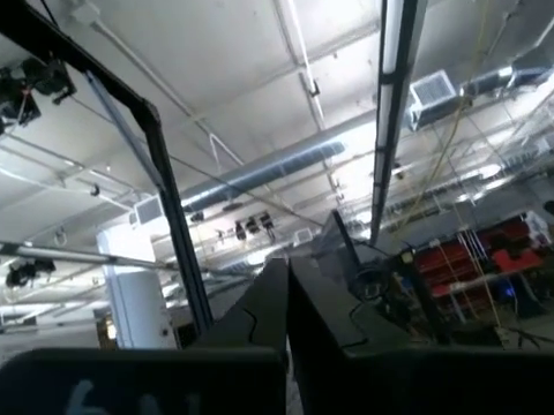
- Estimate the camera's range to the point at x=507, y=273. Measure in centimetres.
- About 438 centimetres.
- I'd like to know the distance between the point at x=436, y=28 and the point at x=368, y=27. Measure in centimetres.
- About 53 centimetres.
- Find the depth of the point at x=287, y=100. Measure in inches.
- About 104 inches.
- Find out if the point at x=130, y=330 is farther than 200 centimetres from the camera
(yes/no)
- Yes.
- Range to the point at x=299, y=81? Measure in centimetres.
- About 251 centimetres.
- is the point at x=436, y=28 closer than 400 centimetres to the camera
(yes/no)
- Yes.
